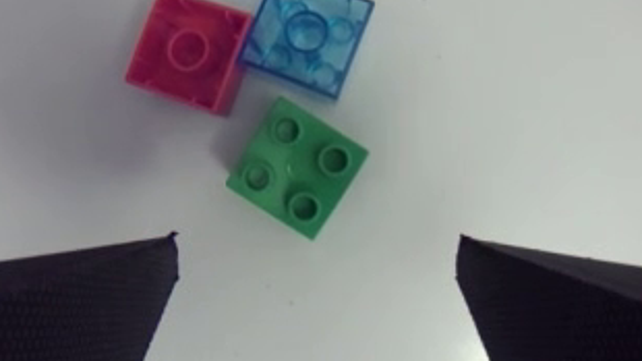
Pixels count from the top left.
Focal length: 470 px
I need the width of the green brick at pixel <299, 167>. No need to be exact. Answer in a sentence.

My estimate is 0.03 meters.

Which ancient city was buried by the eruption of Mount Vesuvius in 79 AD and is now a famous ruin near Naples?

Pompeii

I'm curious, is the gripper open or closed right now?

The gripper is open.

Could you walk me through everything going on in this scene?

Three square toy bricks lie on a plain white surface: a red one, a see-through blue one and a green one. The green brick has its four studs facing up, and the other two sit close together just beyond it. Two dark, textured gripper fingers reach in from the lower left and right.

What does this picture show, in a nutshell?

It shows a red, a clear blue and a green toy brick on a white surface, with a gripper's dark fingers at the lower edges.

